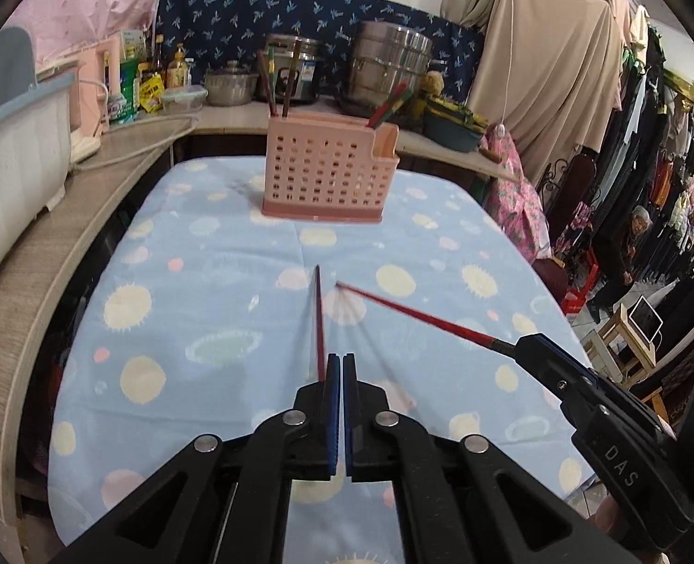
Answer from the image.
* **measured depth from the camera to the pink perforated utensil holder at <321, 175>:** 0.37 meters
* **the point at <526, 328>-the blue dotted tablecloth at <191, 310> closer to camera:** The blue dotted tablecloth at <191, 310>
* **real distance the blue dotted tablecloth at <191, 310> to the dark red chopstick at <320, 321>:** 0.13 meters
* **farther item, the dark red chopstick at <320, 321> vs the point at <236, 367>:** The dark red chopstick at <320, 321>
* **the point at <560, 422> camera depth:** 0.24 meters
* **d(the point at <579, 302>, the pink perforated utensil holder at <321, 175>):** 1.52 meters
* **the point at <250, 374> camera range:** 0.23 meters
